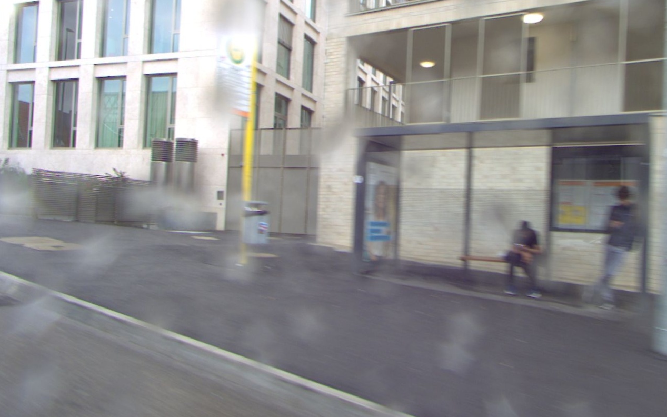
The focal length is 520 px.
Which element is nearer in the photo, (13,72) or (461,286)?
(461,286)

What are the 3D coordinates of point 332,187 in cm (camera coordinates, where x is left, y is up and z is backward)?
(-1, 53, -1340)

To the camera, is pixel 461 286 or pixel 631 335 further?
pixel 461 286

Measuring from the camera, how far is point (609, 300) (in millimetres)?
7508

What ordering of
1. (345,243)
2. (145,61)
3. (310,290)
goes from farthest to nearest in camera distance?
1. (145,61)
2. (345,243)
3. (310,290)

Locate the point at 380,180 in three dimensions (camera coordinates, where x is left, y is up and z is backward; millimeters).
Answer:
(-877, 488, -9541)

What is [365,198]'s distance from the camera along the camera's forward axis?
9.09m

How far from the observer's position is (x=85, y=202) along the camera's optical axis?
1515 cm

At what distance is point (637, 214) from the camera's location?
7.29m

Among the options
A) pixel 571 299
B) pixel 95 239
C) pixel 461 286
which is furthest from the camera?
pixel 95 239

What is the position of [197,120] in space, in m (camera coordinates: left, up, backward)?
(5.66, 3.55, -22.36)

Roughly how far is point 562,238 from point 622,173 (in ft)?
7.96

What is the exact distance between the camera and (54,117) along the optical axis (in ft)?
85.2

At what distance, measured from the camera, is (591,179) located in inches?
331

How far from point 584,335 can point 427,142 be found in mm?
4337

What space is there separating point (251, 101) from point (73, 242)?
4120 mm

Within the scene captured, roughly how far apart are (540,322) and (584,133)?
2849 mm

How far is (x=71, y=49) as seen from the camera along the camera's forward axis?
84.1 feet

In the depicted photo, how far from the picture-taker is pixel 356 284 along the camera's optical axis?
8028 mm

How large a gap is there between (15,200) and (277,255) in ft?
31.5

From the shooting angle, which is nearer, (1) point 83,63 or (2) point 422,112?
(2) point 422,112

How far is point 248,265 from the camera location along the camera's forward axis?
352 inches

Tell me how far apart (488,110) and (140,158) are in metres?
16.9
